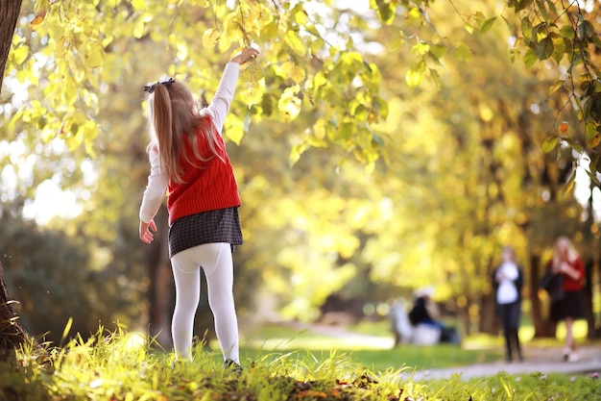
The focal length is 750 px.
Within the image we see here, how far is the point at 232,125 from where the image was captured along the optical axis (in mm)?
6078

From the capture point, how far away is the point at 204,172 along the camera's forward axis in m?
4.52

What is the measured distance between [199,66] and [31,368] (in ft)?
12.9

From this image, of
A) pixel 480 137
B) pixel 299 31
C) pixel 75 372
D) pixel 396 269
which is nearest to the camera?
pixel 75 372

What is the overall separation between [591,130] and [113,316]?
14.8m

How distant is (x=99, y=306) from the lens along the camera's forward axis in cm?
1716

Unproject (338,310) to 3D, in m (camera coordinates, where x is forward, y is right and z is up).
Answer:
(48.28, 2.45, -7.06)

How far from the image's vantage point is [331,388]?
13.6 ft

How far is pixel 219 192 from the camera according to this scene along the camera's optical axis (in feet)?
14.9

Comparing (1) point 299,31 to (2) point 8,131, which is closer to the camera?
(1) point 299,31

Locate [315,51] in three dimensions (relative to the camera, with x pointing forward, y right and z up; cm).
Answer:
(554, 11, 110)

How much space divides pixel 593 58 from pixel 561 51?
524 cm

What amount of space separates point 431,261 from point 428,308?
3.03 m

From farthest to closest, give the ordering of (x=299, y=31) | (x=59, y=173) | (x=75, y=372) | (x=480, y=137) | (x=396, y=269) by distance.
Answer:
(x=396, y=269) → (x=480, y=137) → (x=59, y=173) → (x=299, y=31) → (x=75, y=372)

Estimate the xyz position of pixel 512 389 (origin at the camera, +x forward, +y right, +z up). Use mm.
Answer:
(5113, 1446, -1292)

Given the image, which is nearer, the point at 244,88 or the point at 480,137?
the point at 244,88

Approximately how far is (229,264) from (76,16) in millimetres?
2314

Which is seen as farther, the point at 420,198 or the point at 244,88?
the point at 420,198

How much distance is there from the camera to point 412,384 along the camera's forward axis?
4.70m

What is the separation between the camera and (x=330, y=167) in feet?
50.9

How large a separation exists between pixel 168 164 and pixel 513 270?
8.49 metres

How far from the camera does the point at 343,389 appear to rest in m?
4.15

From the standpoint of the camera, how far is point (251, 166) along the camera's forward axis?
15.4m
